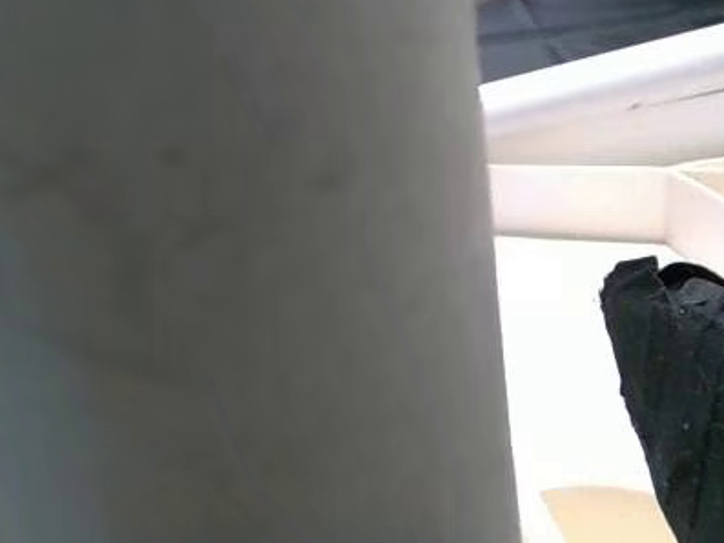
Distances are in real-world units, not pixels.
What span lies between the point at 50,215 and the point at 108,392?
1.2 centimetres

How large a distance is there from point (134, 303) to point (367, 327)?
0.047ft

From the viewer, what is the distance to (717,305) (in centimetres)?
8.2

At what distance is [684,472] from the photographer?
0.277 ft

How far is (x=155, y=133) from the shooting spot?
0.118 feet

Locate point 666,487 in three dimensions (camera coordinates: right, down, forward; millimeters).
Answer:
(35, 25, 89)

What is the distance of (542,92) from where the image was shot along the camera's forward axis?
13.43 inches

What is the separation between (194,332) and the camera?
1.67 inches

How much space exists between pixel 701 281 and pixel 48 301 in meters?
0.075

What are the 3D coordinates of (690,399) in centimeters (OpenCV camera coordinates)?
(3.5, 1.4, 8.2)

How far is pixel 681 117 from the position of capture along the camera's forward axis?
33.6 cm

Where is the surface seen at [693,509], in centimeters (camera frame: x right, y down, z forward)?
(3.6, 2.6, 8.3)

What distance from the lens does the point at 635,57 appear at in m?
0.343

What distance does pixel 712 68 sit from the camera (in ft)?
1.104

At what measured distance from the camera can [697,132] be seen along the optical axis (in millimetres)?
335

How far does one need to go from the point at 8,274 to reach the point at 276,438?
1.9cm
